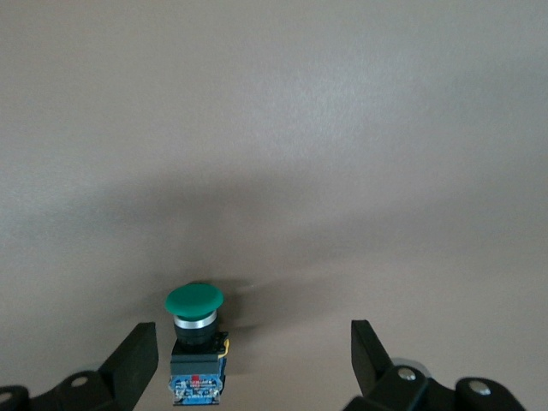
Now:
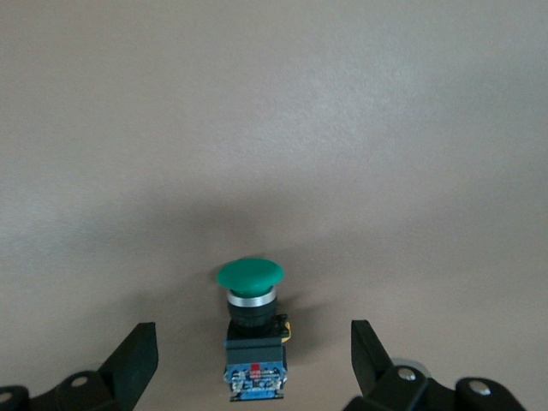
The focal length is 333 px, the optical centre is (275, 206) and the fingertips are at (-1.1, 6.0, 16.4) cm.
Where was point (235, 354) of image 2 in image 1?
[179, 367]
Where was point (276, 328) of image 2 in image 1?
[216, 345]
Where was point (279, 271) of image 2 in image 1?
[219, 296]
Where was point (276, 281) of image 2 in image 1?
[216, 306]
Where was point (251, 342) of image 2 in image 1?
[192, 357]
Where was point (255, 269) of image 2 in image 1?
[199, 295]
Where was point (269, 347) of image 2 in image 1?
[207, 362]
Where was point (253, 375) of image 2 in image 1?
[193, 384]
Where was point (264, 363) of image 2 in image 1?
[203, 375]
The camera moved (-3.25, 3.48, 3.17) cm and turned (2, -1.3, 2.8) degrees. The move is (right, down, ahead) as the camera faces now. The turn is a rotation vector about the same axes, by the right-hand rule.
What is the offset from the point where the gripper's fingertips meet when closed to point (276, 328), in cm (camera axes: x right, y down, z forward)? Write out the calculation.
In image 1: (216, 345)
Lens distortion: small
Corrected for the turn = (216, 345) rotated by (-2, 1.3, -2.8) degrees = (230, 361)
Parallax in x = 230 - 276 = -46 px
Pixels from centre = 230 - 275 = -45 px
Depth = (focal length * move right - pixels from centre * move ahead) / parallax = (333 * (-3.25) - (-45) * 3.17) / (-46) = (-1082.25 - (-142.65)) / (-46) = -939.6 / (-46) = 20.4 cm
Right of the camera = (x - centre x) * depth / focal length = (276 - 275) * 20.4 / 333 = 0.1 cm
Down from the camera = (y - centre y) * depth / focal length = (328 - 206) * 20.4 / 333 = 7.5 cm
Offset = (right, down, depth) - fingertips = (0.1, 7.5, 20.4) - (-1.1, 6.0, 16.4) = (1.2, 1.5, 4.0) cm
Between the fingers? no
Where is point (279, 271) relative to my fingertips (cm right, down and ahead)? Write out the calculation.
In image 1: (219, 296)
Lens distortion: small
Corrected for the turn = (219, 296) rotated by (-2, 1.3, -2.8) degrees = (231, 311)
Parallax in x = 231 - 279 = -48 px
Pixels from centre = 231 - 275 = -44 px
Depth = (focal length * move right - pixels from centre * move ahead) / parallax = (333 * (-3.25) - (-44) * 3.17) / (-48) = (-1082.25 - (-139.48)) / (-48) = -942.77 / (-48) = 19.6 cm
Right of the camera = (x - centre x) * depth / focal length = (279 - 275) * 19.6 / 333 = 0.2 cm
Down from the camera = (y - centre y) * depth / focal length = (271 - 206) * 19.6 / 333 = 3.8 cm
Offset = (right, down, depth) - fingertips = (0.2, 3.8, 19.6) - (-1.1, 6.0, 16.4) = (1.3, -2.2, 3.2) cm
Between the fingers? no
